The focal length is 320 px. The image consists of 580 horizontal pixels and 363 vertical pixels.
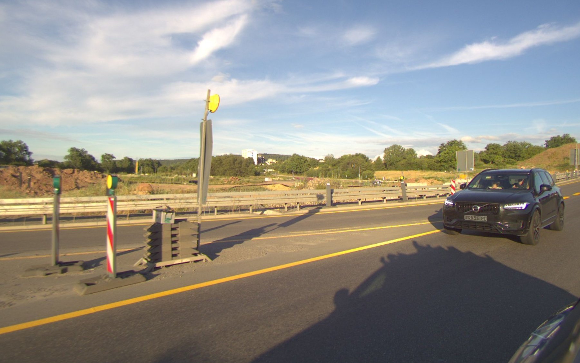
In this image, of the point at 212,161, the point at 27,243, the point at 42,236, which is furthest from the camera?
the point at 42,236

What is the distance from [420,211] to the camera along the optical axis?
13.9m

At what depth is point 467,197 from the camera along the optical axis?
7.87m

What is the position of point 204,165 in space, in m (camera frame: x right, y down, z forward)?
(-1.58, -0.29, 5.89)

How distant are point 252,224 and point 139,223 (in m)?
4.06

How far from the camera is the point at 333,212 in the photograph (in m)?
13.8

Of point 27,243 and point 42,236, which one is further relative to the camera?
point 42,236

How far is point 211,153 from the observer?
19.2 ft

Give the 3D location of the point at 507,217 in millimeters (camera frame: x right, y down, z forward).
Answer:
(4810, 755, 7198)

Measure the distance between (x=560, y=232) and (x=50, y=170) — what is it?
75036 mm

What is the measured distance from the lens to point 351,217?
12090 millimetres

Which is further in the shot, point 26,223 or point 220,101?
point 26,223

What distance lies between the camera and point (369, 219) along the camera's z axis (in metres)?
11.4

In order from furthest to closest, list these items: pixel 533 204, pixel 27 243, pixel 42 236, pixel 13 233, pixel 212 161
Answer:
pixel 13 233
pixel 42 236
pixel 27 243
pixel 533 204
pixel 212 161

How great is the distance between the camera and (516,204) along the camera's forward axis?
7215 mm

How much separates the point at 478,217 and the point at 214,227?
7139mm

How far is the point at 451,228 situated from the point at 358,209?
21.5ft

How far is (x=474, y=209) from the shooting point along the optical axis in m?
7.66

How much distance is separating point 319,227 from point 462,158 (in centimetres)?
2056

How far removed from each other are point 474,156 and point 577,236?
18254 mm

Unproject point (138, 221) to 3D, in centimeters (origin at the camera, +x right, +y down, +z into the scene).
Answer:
(-541, 136, 1139)

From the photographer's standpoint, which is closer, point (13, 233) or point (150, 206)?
point (13, 233)

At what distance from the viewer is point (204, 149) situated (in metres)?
5.91
